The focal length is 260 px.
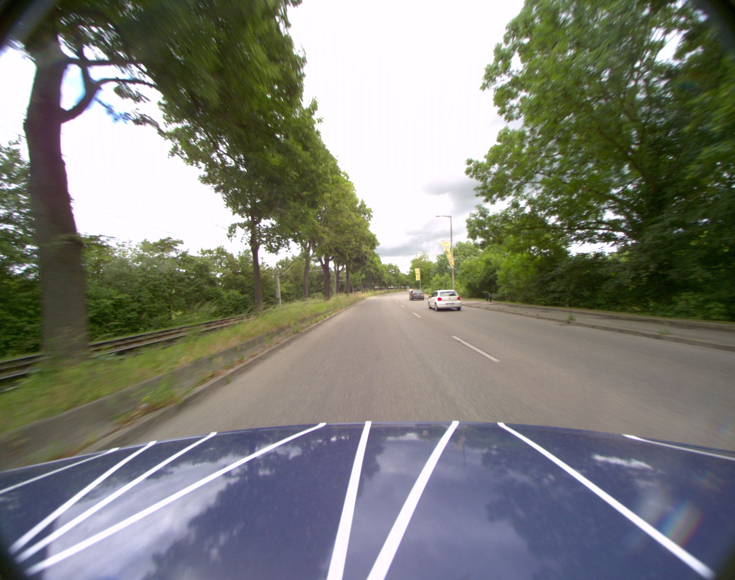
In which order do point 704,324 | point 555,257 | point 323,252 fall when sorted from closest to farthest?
point 704,324 → point 555,257 → point 323,252

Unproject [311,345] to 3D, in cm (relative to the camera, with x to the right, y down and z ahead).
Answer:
(-178, 165, 803)

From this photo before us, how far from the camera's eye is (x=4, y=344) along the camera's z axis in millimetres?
12640

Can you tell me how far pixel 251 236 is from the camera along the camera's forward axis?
10642mm

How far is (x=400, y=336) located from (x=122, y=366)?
23.2 feet

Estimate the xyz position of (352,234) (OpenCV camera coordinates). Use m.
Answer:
(-1.46, -5.21, 22.92)

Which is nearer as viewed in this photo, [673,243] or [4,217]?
[673,243]

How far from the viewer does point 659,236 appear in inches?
362

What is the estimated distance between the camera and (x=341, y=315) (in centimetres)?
1755

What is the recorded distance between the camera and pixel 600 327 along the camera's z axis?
8.57 meters

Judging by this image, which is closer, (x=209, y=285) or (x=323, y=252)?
(x=323, y=252)

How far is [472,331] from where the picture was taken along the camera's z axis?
30.6ft

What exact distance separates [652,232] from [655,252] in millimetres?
1436

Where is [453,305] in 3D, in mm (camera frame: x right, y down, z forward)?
(5133, 761, 15641)

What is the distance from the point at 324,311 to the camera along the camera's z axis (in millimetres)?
14913

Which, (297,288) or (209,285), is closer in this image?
(209,285)

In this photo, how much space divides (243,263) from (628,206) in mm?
36864

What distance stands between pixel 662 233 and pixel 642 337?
602 centimetres

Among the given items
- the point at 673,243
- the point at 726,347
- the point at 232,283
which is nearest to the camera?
the point at 726,347

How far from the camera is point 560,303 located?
15793 mm

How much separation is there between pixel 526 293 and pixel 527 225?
24.1ft

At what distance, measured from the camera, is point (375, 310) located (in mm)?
20130

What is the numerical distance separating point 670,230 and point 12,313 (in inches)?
1160
